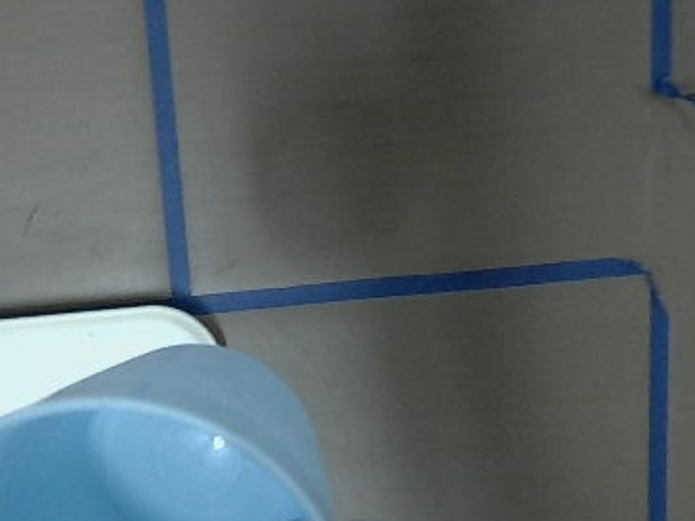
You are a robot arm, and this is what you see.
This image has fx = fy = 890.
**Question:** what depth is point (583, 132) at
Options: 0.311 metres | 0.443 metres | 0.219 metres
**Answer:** 0.443 metres

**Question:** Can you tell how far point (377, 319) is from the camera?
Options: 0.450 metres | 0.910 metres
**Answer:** 0.450 metres

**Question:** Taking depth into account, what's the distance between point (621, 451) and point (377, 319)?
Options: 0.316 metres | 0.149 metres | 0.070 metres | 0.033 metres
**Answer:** 0.149 metres

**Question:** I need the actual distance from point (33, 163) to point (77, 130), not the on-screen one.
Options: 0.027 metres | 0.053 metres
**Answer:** 0.027 metres

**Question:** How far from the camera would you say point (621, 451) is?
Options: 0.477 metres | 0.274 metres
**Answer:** 0.477 metres

